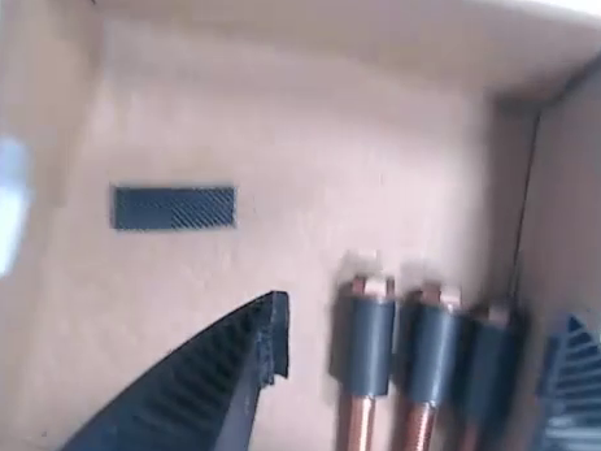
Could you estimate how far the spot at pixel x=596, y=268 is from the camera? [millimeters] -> 176 mm
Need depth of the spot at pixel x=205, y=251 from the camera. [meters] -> 0.245 m
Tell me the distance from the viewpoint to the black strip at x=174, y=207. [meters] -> 0.246 m
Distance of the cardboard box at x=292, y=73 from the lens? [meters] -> 0.251 m
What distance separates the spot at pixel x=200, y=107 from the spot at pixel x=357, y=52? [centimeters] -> 7.0 cm
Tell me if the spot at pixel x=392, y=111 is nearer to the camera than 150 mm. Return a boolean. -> False
